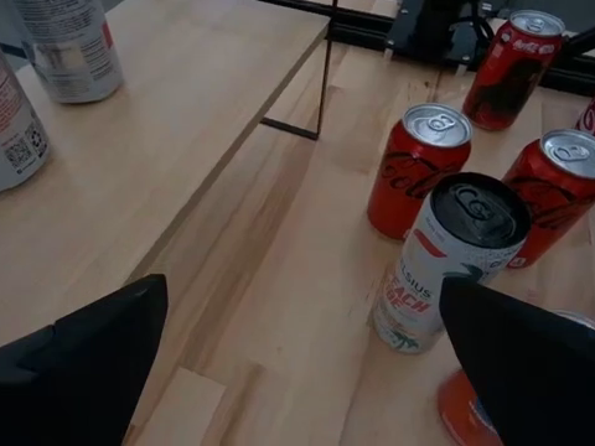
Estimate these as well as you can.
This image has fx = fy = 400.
Depth-wise, of the spot at pixel column 309, row 71 and the spot at pixel column 156, row 145, the nearer is the spot at pixel column 156, row 145.
Between the spot at pixel column 502, row 209 and the spot at pixel column 208, row 361, the lens is nearest to the spot at pixel column 502, row 209.
Of the spot at pixel column 399, row 209 and the spot at pixel column 101, row 153, the more distant from the viewpoint is the spot at pixel column 399, row 209.
The range from the camera to the spot at pixel column 293, row 144 is 48.6 centimeters.
